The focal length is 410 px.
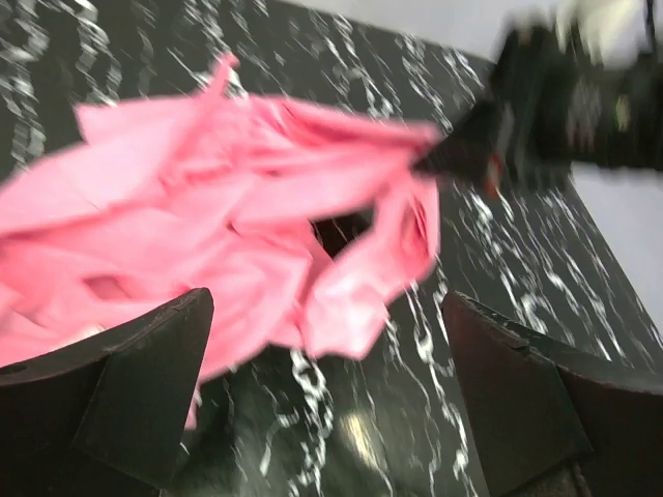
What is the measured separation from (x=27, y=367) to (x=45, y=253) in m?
0.262

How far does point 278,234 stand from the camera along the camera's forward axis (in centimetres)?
35.6

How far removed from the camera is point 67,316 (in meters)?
0.265

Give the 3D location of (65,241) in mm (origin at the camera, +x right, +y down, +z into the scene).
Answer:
(-196, -8, 294)

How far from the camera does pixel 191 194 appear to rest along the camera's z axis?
343mm

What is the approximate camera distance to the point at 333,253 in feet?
1.320

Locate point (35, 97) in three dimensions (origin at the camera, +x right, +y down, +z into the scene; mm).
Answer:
(-257, -134, 346)

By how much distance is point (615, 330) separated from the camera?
1.793 ft

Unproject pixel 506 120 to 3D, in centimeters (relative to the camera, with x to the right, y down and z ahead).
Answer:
(10.0, -7.6, 23.2)

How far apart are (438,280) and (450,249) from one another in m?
0.052

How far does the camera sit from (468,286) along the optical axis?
1.525 ft

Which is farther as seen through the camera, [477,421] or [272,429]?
[272,429]

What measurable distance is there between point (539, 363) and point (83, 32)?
0.496 m

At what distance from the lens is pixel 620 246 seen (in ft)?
2.137

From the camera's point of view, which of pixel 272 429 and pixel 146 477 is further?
pixel 272 429

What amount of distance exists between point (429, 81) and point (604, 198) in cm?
36.6

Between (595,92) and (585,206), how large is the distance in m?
0.557

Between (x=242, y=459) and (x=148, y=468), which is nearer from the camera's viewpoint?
(x=148, y=468)

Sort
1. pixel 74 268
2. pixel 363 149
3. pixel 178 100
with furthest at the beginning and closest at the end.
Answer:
1. pixel 178 100
2. pixel 363 149
3. pixel 74 268

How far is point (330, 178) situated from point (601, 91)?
20.2 centimetres

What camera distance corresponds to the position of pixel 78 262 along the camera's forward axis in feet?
0.952

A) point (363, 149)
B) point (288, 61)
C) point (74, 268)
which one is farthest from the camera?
point (288, 61)

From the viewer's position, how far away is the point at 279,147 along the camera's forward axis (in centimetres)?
39.4
